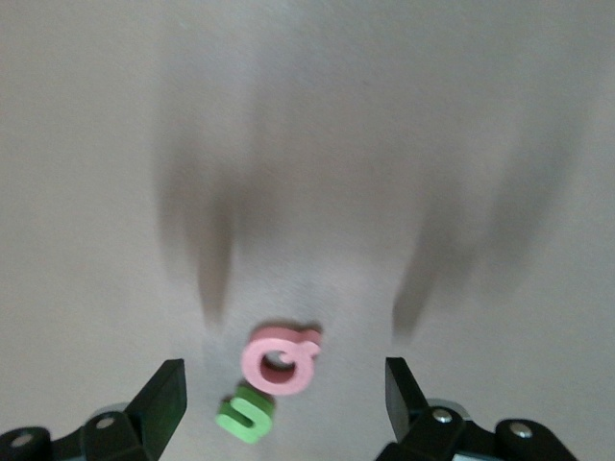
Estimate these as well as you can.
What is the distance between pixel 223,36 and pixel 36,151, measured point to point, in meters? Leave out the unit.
0.09

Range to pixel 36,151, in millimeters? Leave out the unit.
150

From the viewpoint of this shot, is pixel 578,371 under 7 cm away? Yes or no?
no

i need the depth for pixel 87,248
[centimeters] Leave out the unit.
17

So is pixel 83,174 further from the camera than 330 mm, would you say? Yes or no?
no

